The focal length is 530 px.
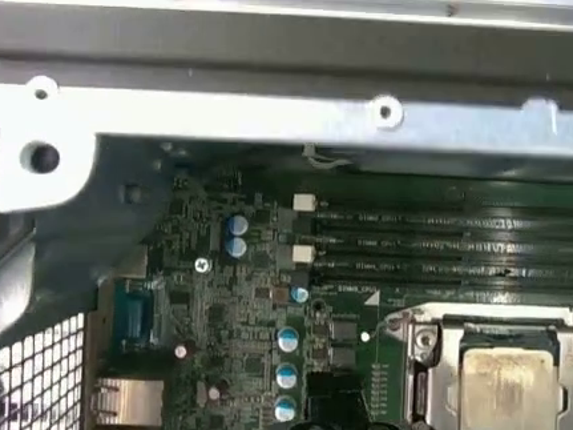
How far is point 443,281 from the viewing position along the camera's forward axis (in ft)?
0.73

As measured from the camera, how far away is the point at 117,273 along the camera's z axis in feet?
0.66

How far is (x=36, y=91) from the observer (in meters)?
0.08

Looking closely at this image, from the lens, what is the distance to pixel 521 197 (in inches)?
8.78

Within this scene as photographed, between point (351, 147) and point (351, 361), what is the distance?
159 millimetres

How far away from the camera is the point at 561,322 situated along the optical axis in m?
0.22

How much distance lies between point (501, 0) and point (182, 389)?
234 mm

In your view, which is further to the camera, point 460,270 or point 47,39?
point 460,270

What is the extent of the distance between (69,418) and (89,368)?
18mm

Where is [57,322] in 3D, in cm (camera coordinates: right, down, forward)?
(-7.1, 3.3, 16.6)

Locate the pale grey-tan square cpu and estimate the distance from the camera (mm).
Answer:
(508, 384), 216 mm

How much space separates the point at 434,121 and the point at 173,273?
6.61 inches

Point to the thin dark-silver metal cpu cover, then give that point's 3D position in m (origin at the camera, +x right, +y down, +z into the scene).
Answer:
[427, 384], at (0.058, 0.070, 0.219)

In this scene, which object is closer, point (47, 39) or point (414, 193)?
point (47, 39)

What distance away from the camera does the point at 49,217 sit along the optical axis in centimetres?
9.5

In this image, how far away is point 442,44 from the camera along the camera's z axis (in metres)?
0.07

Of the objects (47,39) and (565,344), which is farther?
(565,344)

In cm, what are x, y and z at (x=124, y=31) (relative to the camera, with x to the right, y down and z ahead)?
(-2.3, -2.6, 7.5)

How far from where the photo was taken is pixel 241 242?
0.708 feet
